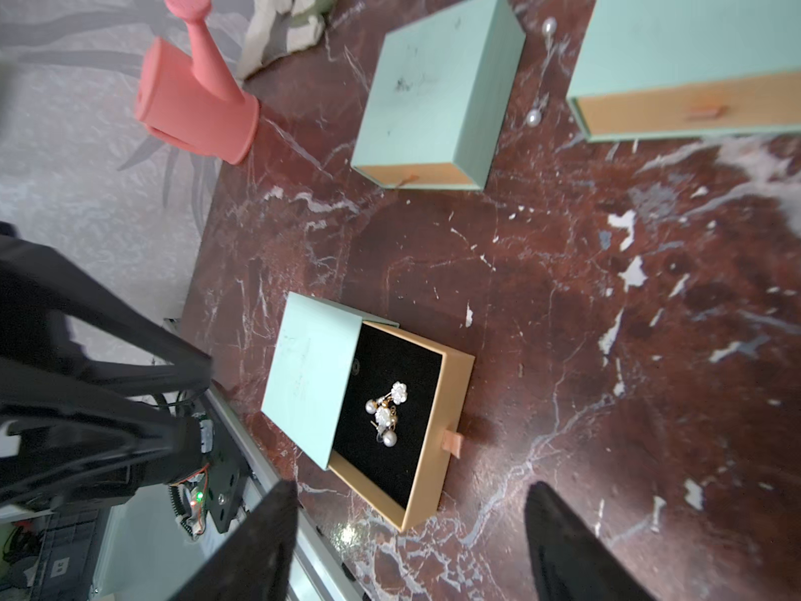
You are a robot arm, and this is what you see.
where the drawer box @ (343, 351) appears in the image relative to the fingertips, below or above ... above
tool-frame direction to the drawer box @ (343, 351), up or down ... down
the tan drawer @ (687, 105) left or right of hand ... right
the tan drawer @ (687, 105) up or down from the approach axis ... up
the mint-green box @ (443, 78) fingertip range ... 198 millimeters
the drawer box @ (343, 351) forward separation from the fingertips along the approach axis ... 116 millimeters
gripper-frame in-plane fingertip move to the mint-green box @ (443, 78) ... right 19 millimeters and up 108 millimeters
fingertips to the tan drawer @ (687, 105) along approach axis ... 82 millimeters
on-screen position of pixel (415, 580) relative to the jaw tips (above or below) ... below
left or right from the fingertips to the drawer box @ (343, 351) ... left
